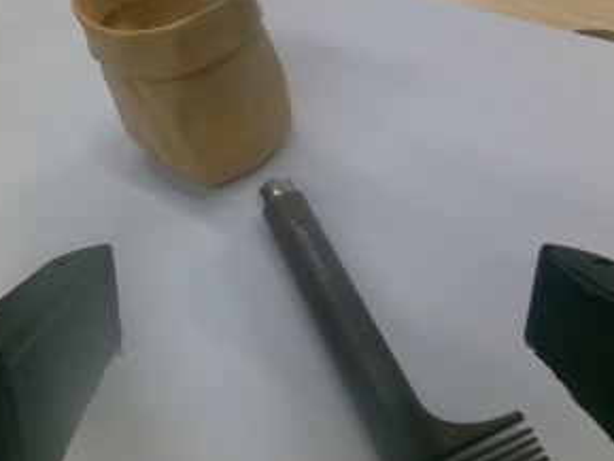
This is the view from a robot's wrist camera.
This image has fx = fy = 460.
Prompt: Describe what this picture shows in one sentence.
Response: A dark grey utensil with a long handle and a slotted or toothed end lies on a white surface near a tan, open-topped container with a folded rim, with dark gripper fingers at the left and right edges.

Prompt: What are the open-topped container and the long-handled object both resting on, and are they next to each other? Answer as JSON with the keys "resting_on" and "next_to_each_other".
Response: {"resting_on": "white surface", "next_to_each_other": true}

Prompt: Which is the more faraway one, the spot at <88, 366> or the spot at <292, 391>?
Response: The spot at <292, 391>, by depth.

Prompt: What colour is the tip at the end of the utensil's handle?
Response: Shiny silver

